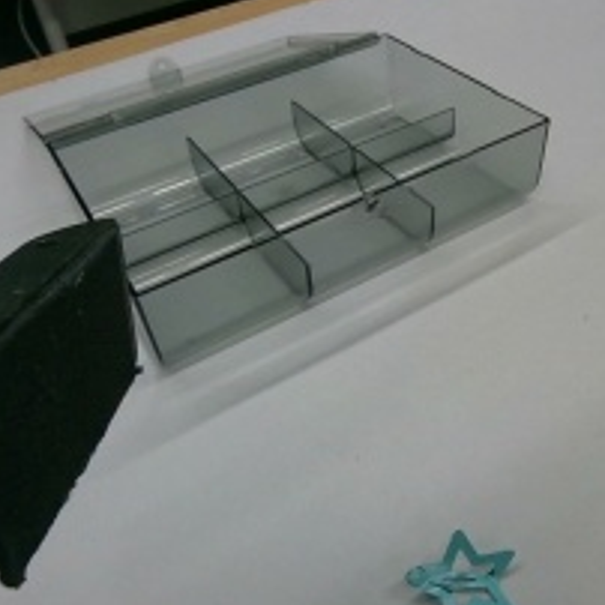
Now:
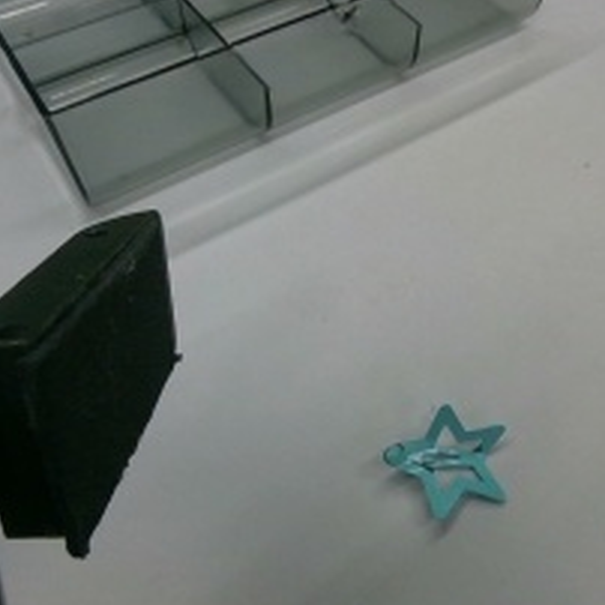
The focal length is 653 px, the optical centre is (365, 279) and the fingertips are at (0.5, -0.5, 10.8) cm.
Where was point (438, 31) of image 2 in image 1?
[453, 209]
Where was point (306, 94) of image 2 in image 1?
[344, 265]
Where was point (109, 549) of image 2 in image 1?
out of view
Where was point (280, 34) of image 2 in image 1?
[322, 222]
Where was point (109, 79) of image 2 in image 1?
[181, 262]
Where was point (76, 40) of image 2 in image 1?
[156, 232]
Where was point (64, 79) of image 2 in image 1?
[145, 262]
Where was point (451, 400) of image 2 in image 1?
[464, 526]
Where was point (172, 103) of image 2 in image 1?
[233, 280]
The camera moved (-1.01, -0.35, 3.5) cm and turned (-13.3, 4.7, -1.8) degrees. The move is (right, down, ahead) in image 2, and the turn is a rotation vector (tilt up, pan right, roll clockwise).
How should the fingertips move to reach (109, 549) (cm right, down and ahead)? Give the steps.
Match in image 1: out of view, so can't triangulate
Depth ≈ 14.7 cm
Right of the camera = (x − centre x) × depth ÷ focal length = (109 − 365) × 14.7 ÷ 653 = -5.8 cm
Down from the camera = (y − centre y) × depth ÷ focal length = (549 − 279) × 14.7 ÷ 653 = 6.1 cm
From the fingertips = (right, down, depth) − fingertips = (-5.8, 6.1, 14.7) − (0.5, -0.5, 10.8) = (-6.3, 6.6, 3.9) cm
Between the fingers? no
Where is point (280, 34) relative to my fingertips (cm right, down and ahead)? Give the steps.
Match in image 1: (322, 222)
Lens distortion: small, but the parallax is too slight for a reliable depth
Depth ≈ 18.9 cm
Right of the camera = (x − centre x) × depth ÷ focal length = (280 − 365) × 18.9 ÷ 653 = -2.5 cm
Down from the camera = (y − centre y) × depth ÷ focal length = (34 − 279) × 18.9 ÷ 653 = -7.1 cm
From the fingertips = (right, down, depth) − fingertips = (-2.5, -7.1, 18.9) − (0.5, -0.5, 10.8) = (-3.0, -6.6, 8.1) cm
Between the fingers? no
